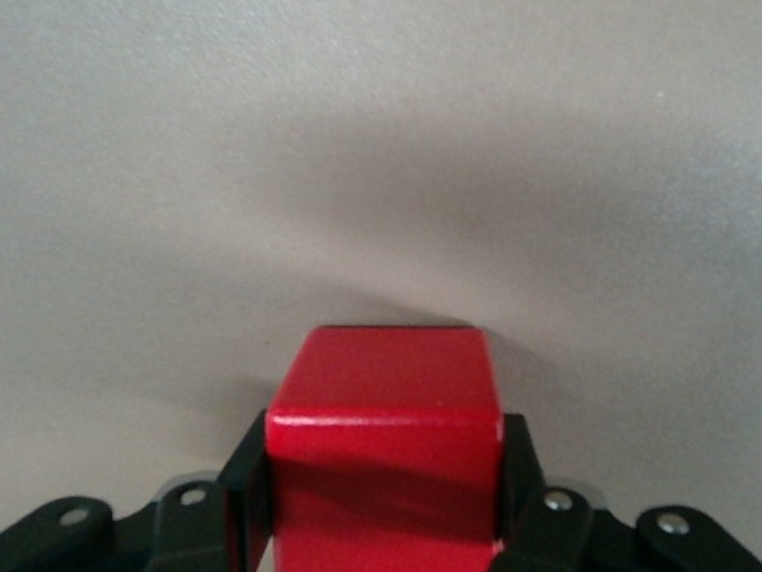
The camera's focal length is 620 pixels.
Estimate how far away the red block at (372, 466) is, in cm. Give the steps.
Actual size: about 4.7 cm
Endpoints: (270, 465), (498, 469)
Size in the image = sqrt((498 - 270)^2 + (469 - 465)^2) = 228 px
Distance from the camera = focal length * actual size / size in the image = 620 * 4.7 / 228 = 12.8 cm
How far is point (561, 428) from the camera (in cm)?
17.9
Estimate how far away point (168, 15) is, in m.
0.154
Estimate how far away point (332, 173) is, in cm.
16.2
